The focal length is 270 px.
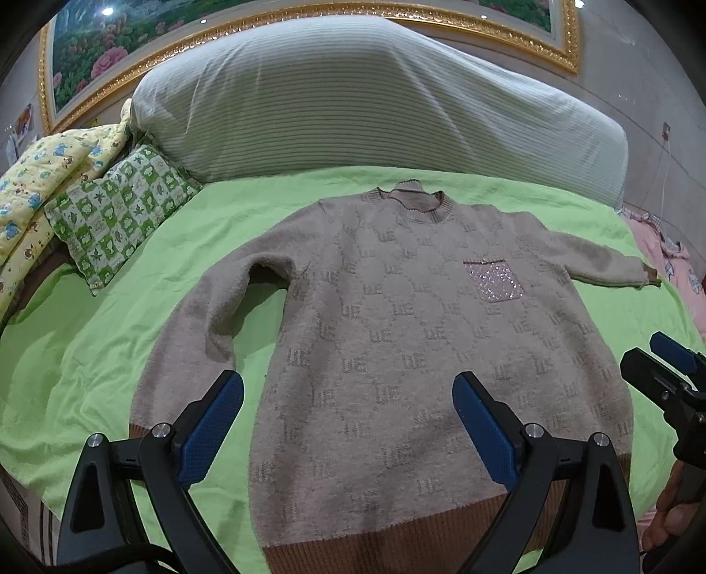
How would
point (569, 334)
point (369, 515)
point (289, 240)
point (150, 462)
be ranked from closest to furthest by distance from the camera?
point (150, 462), point (369, 515), point (569, 334), point (289, 240)

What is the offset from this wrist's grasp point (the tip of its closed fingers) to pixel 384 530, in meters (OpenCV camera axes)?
(0.027, 0.141, 0.019)

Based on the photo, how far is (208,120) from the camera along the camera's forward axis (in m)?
0.42

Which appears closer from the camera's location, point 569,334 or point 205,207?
point 569,334

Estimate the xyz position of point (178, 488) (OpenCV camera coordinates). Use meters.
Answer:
(-0.042, 0.047, 0.045)

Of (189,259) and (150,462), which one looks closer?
(150,462)

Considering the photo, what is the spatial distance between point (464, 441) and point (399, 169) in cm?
49.8

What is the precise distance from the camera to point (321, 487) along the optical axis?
0.18m

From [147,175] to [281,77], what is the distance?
35.0cm

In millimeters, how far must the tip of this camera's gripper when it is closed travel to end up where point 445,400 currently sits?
141

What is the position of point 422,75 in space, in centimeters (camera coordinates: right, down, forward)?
(13.3, -39.5, 36.0)

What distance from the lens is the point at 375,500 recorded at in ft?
0.55

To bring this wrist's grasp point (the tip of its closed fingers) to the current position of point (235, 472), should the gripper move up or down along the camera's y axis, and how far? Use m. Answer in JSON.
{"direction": "down", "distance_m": 0.118}

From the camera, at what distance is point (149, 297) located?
13.40 inches

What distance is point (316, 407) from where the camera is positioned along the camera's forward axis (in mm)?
233

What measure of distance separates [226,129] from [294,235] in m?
0.30

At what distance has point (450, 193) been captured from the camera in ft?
1.62

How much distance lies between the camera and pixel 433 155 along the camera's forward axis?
47.5 centimetres

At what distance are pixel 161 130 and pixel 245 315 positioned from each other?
519mm

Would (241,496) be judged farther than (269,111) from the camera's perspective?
No

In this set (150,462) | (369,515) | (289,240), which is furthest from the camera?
(289,240)

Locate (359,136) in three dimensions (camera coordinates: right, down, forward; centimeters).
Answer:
(2.0, -30.1, 45.4)

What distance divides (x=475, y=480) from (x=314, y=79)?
0.59 meters

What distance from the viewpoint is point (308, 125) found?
17.37 inches

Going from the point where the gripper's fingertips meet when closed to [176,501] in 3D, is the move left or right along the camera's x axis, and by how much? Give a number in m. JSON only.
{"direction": "left", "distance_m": 0.040}

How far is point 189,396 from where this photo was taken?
0.24m

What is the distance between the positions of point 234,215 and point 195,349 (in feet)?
0.88
